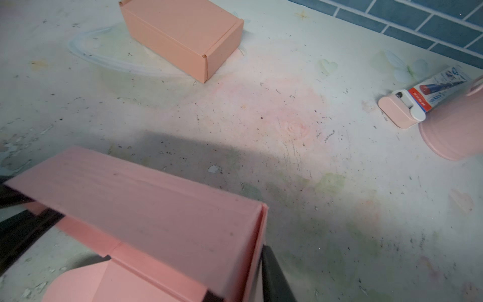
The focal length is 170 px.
- Estimate the sideways and vertical offset of the orange box @ 188,30 from the gripper's line of sight. Give it in centimetres. A rough figure will do.
- left by 8 centimetres, then up by 13 centimetres
- How deep is the orange box @ 188,30 relative to the fingertips, in the gripper's pointing direction? Give it in centimetres. A rough figure will do.
- 24 centimetres
